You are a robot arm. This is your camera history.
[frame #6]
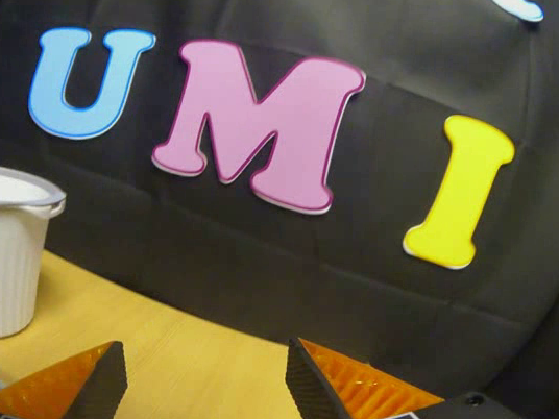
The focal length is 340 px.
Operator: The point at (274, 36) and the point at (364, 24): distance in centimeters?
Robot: 17.4 centimeters
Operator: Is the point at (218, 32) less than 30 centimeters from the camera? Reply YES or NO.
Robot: NO
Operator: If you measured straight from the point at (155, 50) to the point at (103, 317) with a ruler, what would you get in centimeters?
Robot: 57.7 centimeters
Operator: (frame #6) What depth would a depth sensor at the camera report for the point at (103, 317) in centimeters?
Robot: 48.8 centimeters
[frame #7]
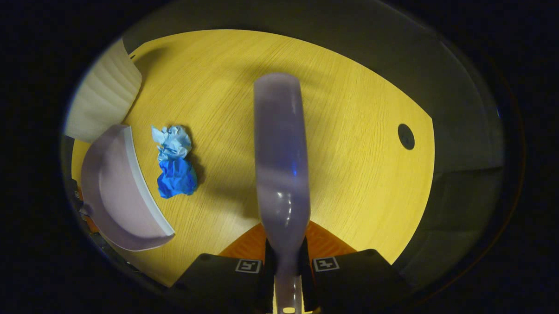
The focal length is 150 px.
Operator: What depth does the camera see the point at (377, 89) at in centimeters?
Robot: 19.0 centimeters
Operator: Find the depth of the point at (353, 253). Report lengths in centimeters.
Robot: 6.0 centimeters
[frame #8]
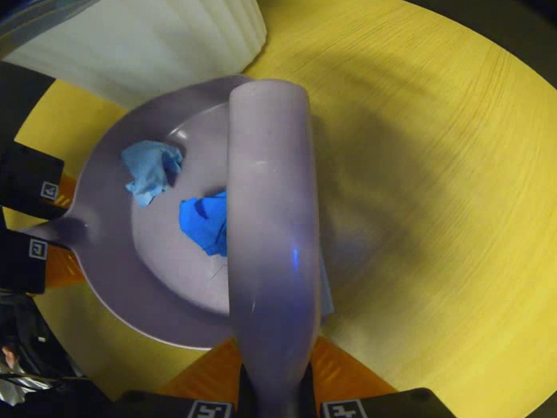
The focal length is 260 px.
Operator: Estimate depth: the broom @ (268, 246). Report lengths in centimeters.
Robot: 9.0 centimeters
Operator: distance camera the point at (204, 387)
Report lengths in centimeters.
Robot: 7.1 centimeters
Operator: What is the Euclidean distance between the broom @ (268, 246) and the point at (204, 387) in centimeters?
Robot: 6.8 centimeters
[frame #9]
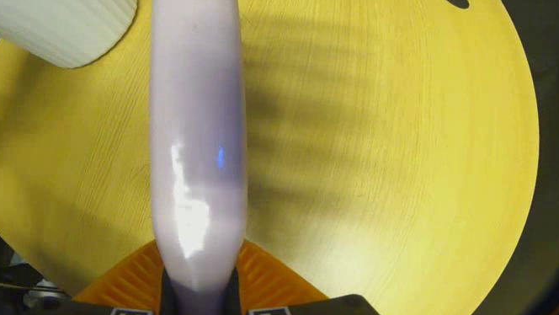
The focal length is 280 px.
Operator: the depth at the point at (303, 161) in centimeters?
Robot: 21.0 centimeters
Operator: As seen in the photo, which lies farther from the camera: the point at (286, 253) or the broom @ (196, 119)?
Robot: the point at (286, 253)
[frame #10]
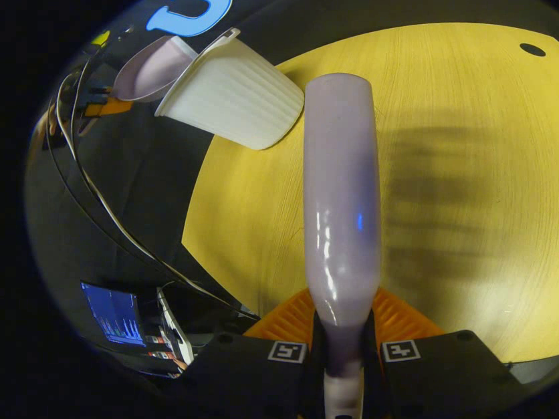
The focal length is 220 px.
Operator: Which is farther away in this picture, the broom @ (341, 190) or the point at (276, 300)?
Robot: the point at (276, 300)
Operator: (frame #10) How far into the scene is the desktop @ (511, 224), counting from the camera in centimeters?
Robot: 10.2 centimeters
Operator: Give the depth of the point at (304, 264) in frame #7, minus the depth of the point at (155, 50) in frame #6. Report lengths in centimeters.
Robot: -48.2 centimeters
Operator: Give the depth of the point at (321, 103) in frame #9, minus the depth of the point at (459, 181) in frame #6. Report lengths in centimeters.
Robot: -32.5 centimeters
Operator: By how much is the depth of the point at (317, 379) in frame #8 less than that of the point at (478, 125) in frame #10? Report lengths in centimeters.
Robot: 5.0 centimeters
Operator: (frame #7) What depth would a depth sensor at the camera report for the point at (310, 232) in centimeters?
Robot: 10.0 centimeters
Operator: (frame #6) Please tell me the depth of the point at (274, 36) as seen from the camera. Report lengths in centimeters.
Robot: 52.4 centimeters
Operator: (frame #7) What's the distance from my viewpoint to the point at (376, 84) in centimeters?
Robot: 19.1 centimeters
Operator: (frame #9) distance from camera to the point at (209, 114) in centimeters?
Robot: 8.8 centimeters
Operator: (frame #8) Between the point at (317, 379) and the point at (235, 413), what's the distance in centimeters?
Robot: 3.8 centimeters
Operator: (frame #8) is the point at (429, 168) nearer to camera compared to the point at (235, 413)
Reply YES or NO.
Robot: NO
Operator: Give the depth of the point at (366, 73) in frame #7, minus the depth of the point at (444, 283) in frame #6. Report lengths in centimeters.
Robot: -37.6 centimeters
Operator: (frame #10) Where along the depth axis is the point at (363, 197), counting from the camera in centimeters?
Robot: 8.7 centimeters
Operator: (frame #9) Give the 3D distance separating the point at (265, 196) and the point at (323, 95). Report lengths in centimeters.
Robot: 10.2 centimeters
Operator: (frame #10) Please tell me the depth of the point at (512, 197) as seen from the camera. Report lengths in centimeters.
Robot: 10.4 centimeters
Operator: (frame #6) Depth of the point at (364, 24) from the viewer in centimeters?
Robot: 51.4 centimeters
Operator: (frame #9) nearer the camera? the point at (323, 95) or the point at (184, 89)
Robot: the point at (184, 89)
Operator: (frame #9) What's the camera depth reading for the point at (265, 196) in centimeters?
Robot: 20.9 centimeters
